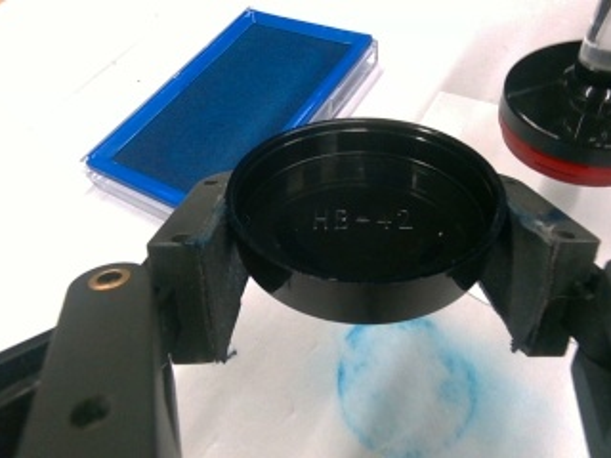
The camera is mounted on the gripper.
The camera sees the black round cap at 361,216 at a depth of 8.7 centimeters.
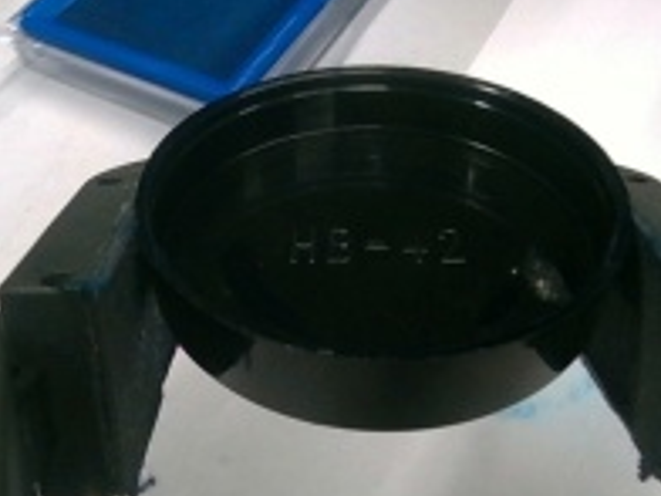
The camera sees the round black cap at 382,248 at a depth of 9.2 centimeters.
